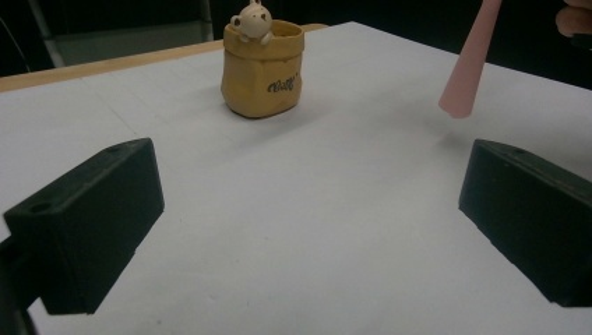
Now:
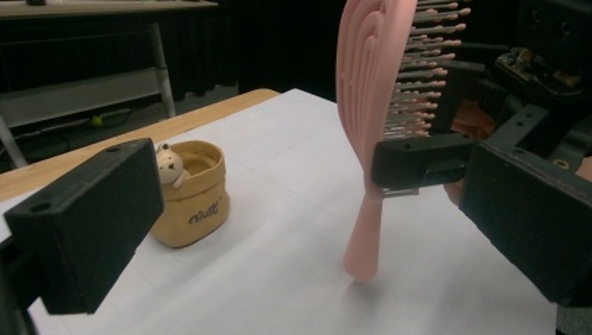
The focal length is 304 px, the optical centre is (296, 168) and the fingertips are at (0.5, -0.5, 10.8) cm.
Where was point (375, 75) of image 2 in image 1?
out of view
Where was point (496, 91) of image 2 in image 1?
out of view
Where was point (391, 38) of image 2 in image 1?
out of view
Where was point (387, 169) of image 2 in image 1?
out of view
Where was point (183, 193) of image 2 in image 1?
[268, 54]
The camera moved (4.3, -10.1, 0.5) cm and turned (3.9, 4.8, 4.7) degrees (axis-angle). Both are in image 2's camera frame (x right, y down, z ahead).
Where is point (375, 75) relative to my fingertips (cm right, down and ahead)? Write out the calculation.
In image 1: out of view, so can't triangulate
Estimated depth ~ 11.9 cm
Right of the camera = (x - centre x) * depth / focal length = (375 - 296) * 11.9 / 304 = 3.1 cm
Down from the camera = (y - centre y) * depth / focal length = (75 - 168) * 11.9 / 304 = -3.6 cm
From the fingertips = (right, down, depth) - fingertips = (3.1, -3.6, 11.9) - (0.5, -0.5, 10.8) = (2.6, -3.1, 1.1) cm
Between the fingers? no
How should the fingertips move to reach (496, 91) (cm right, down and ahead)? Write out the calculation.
In image 1: out of view, so can't triangulate
Estimated depth ~ 16.6 cm
Right of the camera = (x - centre x) * depth / focal length = (496 - 296) * 16.6 / 304 = 10.9 cm
Down from the camera = (y - centre y) * depth / focal length = (91 - 168) * 16.6 / 304 = -4.2 cm
From the fingertips = (right, down, depth) - fingertips = (10.9, -4.2, 16.6) - (0.5, -0.5, 10.8) = (10.4, -3.7, 5.8) cm
Between the fingers? no
